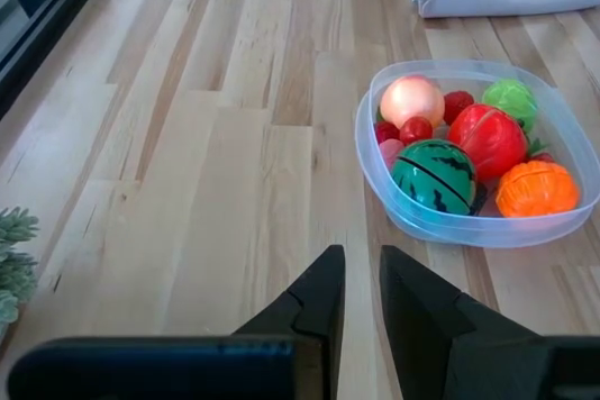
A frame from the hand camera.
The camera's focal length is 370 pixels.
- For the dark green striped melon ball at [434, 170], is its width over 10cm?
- Nope
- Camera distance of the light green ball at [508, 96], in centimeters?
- 29.3cm
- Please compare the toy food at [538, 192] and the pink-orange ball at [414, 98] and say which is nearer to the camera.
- The toy food
